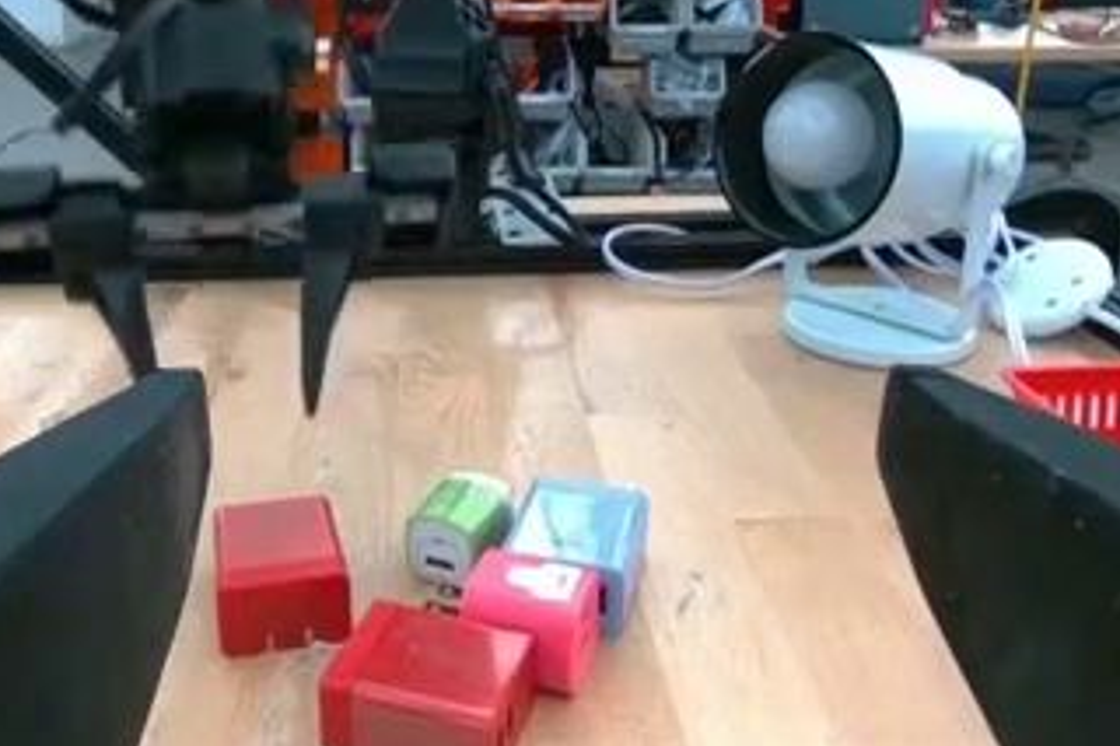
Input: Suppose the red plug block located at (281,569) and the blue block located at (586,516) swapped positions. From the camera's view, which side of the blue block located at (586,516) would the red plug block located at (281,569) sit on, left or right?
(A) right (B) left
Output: A
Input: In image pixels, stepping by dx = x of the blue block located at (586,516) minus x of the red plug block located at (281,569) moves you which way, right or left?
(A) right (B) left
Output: A
